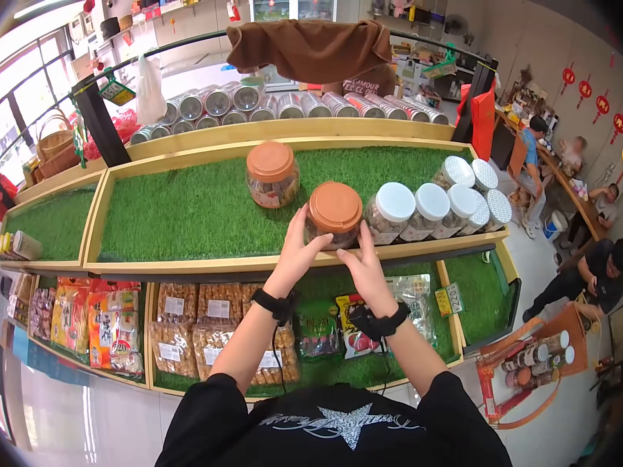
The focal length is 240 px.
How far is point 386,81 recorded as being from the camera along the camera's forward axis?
3.415ft

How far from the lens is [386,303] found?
33.7 cm

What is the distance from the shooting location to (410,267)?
90.5 centimetres

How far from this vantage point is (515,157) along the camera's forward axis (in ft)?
5.74

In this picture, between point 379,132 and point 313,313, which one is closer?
point 379,132

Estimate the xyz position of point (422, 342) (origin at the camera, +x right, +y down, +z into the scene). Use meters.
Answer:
(0.178, 0.176, 0.325)

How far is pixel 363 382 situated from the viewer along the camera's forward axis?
2.251 ft

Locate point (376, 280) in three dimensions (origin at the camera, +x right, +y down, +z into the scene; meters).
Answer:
(0.098, 0.070, 0.346)

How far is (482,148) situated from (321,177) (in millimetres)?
545

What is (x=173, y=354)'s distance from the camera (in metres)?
0.64

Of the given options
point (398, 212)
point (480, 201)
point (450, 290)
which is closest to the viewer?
point (398, 212)

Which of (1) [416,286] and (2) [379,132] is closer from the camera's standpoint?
(2) [379,132]

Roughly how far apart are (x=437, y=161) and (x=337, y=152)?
317 millimetres

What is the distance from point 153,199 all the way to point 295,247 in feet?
1.49

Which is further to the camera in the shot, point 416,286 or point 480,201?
point 416,286

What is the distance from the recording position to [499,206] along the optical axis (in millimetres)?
473

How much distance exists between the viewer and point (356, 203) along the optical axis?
16.61 inches

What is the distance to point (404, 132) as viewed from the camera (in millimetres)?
688

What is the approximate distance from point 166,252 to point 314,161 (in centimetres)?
44.0

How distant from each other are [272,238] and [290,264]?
0.572 feet

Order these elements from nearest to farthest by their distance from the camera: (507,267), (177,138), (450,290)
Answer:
(177,138) → (450,290) → (507,267)

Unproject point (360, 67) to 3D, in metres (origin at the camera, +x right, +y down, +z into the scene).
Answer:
(0.116, -0.380, 0.446)

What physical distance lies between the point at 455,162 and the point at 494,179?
143mm
